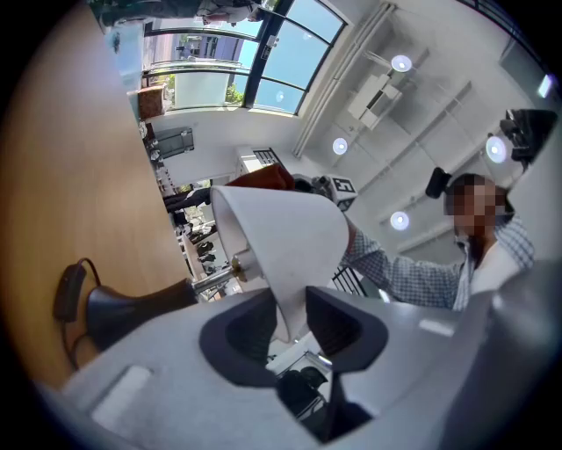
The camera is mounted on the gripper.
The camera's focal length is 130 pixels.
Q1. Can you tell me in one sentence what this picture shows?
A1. A wide-angle view from a gripper shows a table lamp with a white shade on a wooden surface, with a person in a checked shirt nearby in a bright room with large windows and ceiling lights.

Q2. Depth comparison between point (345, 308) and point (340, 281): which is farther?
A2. point (340, 281)

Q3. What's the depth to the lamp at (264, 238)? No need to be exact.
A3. 10 cm

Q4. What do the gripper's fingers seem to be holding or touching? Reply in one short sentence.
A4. The fingers appear to be at the edge of a lamp's shade.

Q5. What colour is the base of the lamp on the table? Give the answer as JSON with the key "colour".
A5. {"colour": "black"}

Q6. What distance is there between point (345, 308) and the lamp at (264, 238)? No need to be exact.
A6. 7 cm

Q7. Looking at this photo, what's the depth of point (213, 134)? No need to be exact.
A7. 275 cm

